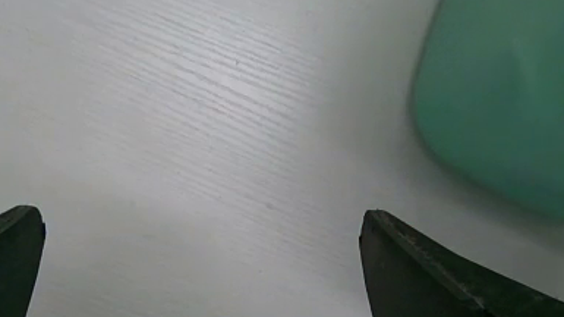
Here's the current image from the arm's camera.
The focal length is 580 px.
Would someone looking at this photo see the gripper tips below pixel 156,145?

Yes.

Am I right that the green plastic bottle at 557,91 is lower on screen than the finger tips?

No.

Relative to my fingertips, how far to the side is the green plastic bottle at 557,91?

Estimate: 150 mm right.

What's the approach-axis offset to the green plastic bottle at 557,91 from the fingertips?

I'd say 96 mm.

